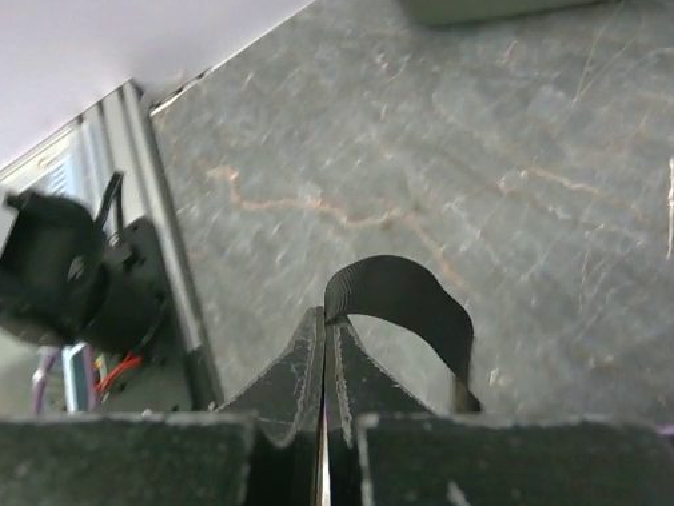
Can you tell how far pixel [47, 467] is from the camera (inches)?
About 1.3 inches.

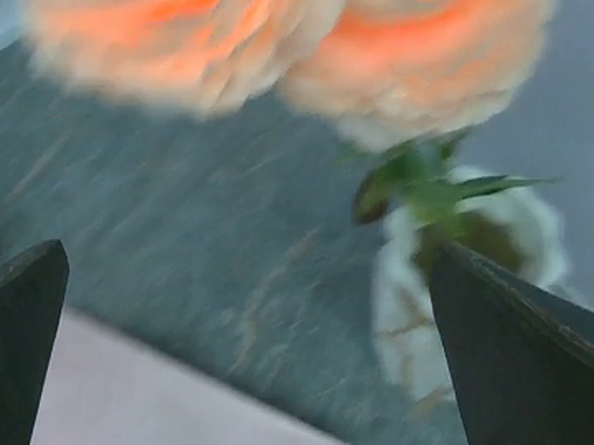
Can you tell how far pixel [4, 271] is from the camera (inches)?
About 4.7 inches.

